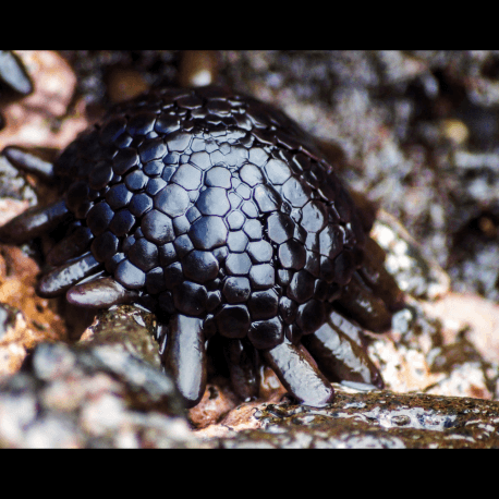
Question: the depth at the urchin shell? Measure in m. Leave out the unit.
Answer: 0.099

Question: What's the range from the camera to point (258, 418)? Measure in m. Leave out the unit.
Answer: 0.097

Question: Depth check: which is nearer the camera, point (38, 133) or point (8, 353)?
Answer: point (8, 353)

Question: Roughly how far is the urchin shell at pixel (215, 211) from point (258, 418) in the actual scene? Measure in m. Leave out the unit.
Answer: 0.030

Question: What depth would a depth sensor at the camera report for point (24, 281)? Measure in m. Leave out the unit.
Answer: 0.109

